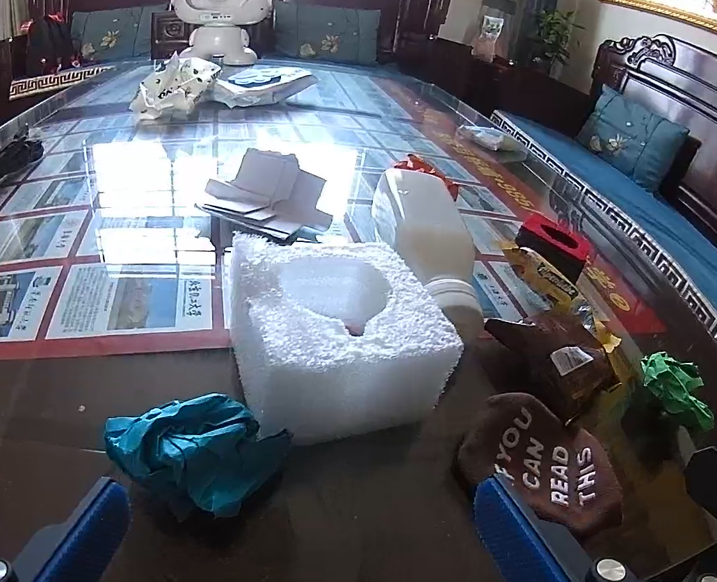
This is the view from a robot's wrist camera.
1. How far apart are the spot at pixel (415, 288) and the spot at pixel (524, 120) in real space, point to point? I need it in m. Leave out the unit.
1.684
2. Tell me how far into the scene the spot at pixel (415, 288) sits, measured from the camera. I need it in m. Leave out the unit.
0.196
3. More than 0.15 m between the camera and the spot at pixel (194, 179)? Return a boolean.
true
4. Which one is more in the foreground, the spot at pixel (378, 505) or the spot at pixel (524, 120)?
spot at pixel (378, 505)
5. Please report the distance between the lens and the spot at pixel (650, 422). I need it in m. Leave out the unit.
0.237
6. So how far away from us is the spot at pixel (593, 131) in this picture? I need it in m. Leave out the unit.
1.547
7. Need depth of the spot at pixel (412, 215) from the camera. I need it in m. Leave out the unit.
0.254
